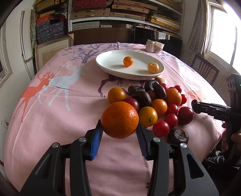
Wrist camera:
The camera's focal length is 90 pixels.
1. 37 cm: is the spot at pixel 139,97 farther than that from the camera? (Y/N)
N.
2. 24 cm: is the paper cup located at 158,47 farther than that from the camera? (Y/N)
Y.
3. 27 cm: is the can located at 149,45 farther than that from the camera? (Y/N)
Y.
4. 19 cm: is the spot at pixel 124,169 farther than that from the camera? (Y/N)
N.
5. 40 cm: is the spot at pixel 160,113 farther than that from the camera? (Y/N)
N.
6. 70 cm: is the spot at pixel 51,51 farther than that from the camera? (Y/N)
Y.
